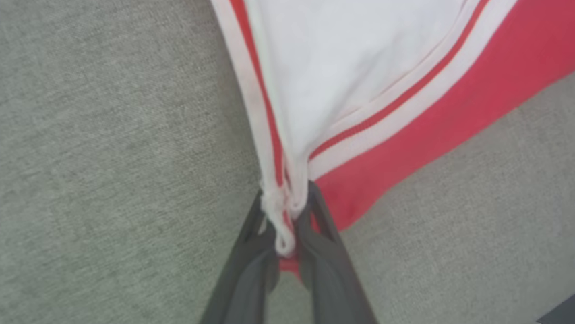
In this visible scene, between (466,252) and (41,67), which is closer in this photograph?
(41,67)

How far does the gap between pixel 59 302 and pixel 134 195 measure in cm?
5.0

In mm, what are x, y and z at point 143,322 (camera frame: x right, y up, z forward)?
(-58, -65, 132)

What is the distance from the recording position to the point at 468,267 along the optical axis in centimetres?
15.7

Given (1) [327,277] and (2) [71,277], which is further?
(2) [71,277]

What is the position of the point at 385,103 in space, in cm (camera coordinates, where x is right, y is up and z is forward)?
(4.2, 2.5, 13.8)

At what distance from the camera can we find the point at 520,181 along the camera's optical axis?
0.527 feet

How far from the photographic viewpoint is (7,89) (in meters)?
0.130

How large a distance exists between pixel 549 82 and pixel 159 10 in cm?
19.1

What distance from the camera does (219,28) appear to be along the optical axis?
141 millimetres

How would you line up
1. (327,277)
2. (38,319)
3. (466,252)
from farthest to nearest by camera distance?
(466,252) > (38,319) > (327,277)

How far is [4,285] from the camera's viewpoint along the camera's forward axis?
0.126 meters

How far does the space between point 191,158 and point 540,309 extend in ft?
0.645

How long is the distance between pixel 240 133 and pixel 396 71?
72 mm

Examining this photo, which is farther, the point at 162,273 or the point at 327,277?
the point at 162,273

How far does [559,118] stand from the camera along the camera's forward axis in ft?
0.541

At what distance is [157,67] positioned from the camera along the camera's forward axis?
0.137 metres

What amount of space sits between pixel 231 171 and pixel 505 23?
142 millimetres

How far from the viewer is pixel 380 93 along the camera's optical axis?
0.139 m

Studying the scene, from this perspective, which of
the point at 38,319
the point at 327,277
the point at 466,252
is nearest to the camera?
the point at 327,277

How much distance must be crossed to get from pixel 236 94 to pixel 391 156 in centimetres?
7.2

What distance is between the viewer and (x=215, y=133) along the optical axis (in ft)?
0.455

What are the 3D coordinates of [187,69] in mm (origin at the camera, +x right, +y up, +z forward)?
(-41, 38, 138)
